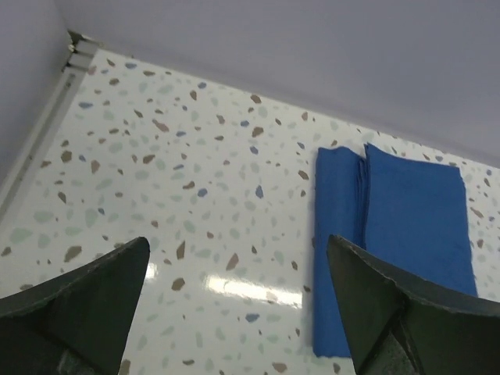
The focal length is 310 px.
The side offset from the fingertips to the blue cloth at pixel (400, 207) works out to 253 mm to the right.
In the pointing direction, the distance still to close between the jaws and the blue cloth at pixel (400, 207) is 234 mm.
